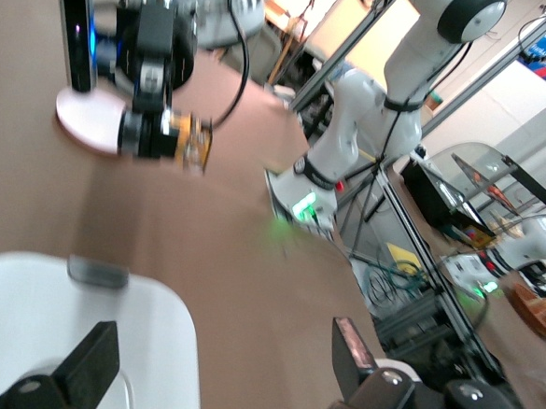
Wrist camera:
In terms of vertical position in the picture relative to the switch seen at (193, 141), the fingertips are further down.
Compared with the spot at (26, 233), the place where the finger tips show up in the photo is lower.
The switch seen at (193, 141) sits 23.5 cm from the gripper's fingertips.
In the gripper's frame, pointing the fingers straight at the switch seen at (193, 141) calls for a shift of 4.7 cm to the left and 9.2 cm up.
